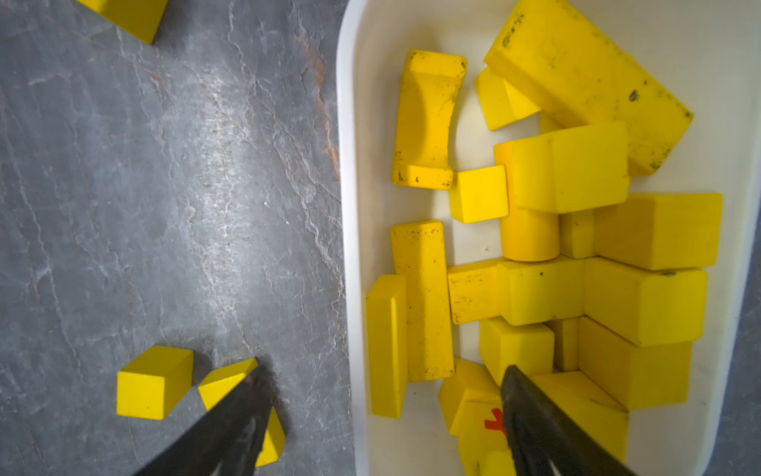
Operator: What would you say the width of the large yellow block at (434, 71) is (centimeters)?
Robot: 2.7 cm
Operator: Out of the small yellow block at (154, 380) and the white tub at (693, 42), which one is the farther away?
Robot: the small yellow block
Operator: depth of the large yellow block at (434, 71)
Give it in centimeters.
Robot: 12.4 cm
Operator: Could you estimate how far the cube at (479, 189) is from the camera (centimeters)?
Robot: 13.6 cm
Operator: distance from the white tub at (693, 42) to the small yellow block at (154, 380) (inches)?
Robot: 11.7 in
